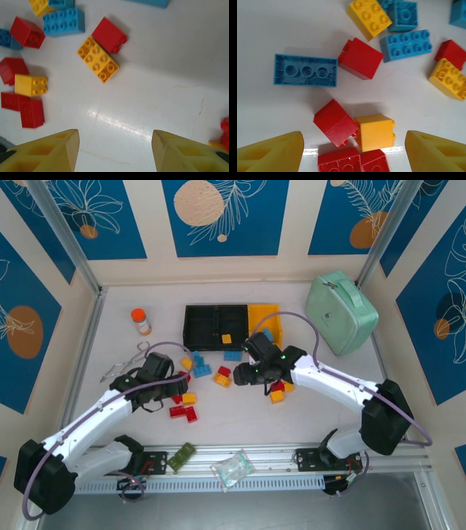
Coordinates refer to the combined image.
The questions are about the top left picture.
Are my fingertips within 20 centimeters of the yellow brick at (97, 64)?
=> yes
